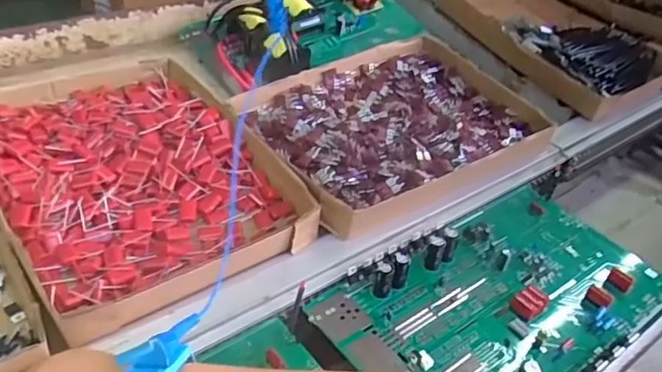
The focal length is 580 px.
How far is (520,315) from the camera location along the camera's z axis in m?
0.50

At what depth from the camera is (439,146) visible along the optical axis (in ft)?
2.08

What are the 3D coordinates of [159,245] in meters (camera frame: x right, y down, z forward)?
(-0.143, 0.049, 0.488)

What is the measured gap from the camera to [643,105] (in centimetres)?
81.5

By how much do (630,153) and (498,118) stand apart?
340 millimetres

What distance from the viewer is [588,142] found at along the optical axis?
753 mm

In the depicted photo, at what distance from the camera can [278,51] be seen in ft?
2.32

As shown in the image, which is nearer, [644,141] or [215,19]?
[215,19]

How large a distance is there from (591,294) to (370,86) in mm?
364

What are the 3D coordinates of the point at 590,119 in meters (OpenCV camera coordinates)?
(0.340, -0.088, 0.758)

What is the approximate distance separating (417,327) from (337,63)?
0.38 meters

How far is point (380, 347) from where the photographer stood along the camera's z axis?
0.46 metres

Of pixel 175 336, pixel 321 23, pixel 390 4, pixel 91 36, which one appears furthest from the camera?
pixel 390 4

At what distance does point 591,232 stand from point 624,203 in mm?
286

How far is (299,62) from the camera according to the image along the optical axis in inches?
28.66

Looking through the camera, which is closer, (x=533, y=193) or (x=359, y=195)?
(x=359, y=195)

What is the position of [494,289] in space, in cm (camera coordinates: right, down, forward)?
(14.7, 9.4, 52.1)

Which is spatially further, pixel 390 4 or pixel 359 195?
pixel 390 4

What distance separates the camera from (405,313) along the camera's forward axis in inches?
19.14

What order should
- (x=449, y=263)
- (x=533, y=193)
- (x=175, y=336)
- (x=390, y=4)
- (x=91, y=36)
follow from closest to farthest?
1. (x=175, y=336)
2. (x=449, y=263)
3. (x=533, y=193)
4. (x=91, y=36)
5. (x=390, y=4)

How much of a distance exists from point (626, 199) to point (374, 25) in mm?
445

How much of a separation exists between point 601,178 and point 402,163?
1.408ft

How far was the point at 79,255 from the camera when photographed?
47.0 centimetres
